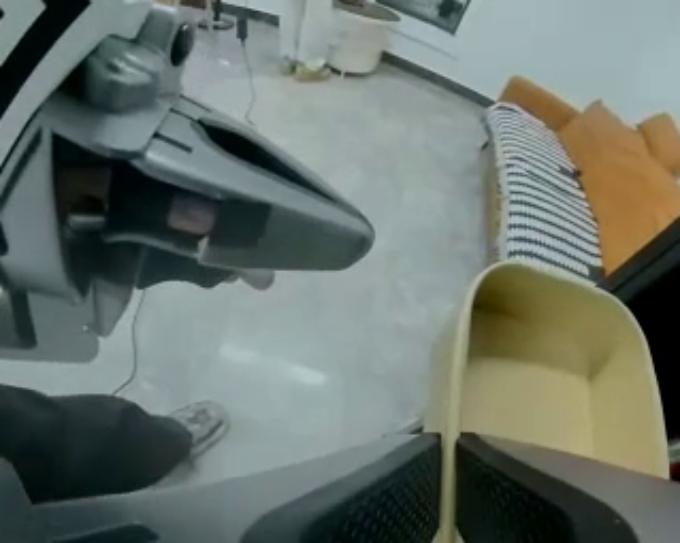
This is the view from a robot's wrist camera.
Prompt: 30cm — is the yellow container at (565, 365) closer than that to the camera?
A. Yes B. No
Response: A.

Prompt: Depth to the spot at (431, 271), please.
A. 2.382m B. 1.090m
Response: B.

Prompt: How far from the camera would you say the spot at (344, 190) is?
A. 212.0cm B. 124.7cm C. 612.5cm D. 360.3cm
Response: B.

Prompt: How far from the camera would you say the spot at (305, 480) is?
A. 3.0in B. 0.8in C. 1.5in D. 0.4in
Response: A.

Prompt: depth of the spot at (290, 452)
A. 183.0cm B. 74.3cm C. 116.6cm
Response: B.

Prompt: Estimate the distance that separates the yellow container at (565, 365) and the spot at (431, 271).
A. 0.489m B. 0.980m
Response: B.

